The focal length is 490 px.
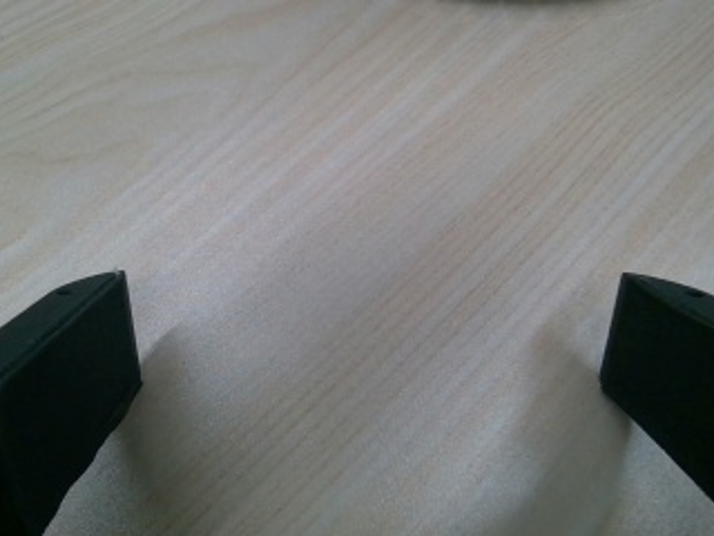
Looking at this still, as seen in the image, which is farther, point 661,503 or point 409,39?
point 409,39

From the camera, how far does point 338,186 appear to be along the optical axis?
4.66 inches

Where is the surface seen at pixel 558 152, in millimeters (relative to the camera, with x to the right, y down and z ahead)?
(51, -29, 126)

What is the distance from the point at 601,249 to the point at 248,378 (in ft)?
0.277

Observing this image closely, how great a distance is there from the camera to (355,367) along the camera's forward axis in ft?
0.328

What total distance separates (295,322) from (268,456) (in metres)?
0.027

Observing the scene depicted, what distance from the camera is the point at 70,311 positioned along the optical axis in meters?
0.068

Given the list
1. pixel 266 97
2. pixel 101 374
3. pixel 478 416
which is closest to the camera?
pixel 101 374

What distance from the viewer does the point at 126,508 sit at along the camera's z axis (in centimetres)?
8.7

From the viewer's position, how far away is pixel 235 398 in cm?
9.6

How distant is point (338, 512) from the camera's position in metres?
0.089

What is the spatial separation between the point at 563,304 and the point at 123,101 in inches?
4.77

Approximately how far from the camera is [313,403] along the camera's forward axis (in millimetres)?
96

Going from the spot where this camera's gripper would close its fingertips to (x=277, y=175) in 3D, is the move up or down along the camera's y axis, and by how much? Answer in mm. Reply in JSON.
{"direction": "up", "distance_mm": 30}

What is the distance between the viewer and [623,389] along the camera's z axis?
0.089 metres

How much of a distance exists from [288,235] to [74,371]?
56mm

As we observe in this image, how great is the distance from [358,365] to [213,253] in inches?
1.63

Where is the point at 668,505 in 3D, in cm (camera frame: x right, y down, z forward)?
(5.7, 4.4, 9.3)

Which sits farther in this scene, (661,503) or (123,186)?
(123,186)

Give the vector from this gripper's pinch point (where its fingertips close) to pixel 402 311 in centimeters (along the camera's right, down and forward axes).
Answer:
(0.7, 0.2, -0.8)

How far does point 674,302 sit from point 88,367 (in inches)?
3.46

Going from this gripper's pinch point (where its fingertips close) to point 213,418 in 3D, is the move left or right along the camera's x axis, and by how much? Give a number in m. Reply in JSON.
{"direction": "left", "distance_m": 0.031}

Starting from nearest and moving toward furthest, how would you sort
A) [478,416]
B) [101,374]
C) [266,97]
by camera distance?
[101,374] → [478,416] → [266,97]

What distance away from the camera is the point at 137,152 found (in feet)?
0.392

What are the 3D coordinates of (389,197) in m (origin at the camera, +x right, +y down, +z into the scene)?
(0.008, -0.017, 0.118)

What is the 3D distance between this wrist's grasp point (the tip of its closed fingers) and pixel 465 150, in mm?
46

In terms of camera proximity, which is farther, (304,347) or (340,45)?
(340,45)
